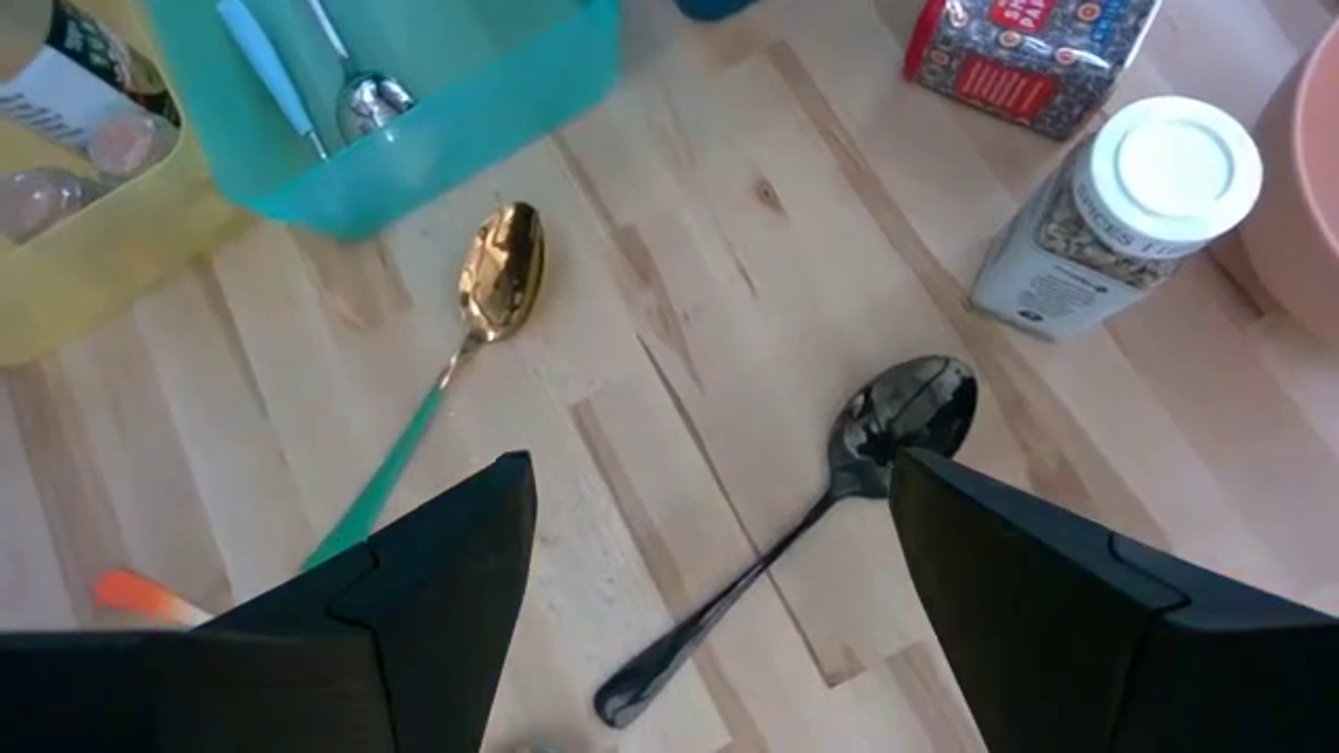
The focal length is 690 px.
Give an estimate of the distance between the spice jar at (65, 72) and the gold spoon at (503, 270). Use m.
0.201 m
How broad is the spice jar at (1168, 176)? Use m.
0.048 m
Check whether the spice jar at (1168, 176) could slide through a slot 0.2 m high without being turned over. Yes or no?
Yes
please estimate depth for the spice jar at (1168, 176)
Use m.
0.189 m
